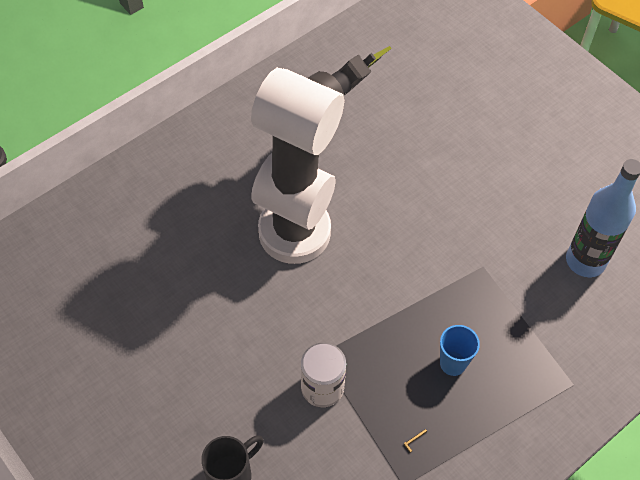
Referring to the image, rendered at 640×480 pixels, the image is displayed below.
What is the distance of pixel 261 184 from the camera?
1673 millimetres

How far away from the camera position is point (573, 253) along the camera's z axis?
1772mm

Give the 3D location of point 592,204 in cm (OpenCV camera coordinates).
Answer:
(46.1, -6.0, 165.3)

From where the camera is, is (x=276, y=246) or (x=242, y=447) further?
(x=276, y=246)

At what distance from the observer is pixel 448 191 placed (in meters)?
1.889

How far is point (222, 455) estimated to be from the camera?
1.604m

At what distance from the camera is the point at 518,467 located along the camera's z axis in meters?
1.613

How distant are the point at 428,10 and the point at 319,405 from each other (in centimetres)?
94.6

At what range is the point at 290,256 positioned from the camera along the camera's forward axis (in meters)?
1.778

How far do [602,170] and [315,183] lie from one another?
622 mm

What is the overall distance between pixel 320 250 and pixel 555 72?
662 mm

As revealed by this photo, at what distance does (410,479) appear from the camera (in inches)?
62.96

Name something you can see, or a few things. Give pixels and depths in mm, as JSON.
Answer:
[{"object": "cup", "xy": [458, 348], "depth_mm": 1698}, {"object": "can", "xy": [323, 374], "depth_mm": 1573}]

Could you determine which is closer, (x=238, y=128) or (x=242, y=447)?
(x=242, y=447)

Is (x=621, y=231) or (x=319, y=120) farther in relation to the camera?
(x=621, y=231)

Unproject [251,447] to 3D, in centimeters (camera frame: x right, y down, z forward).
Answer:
(-11.4, 34.6, 162.6)

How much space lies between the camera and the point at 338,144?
1.943m

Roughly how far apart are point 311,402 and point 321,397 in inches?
1.59
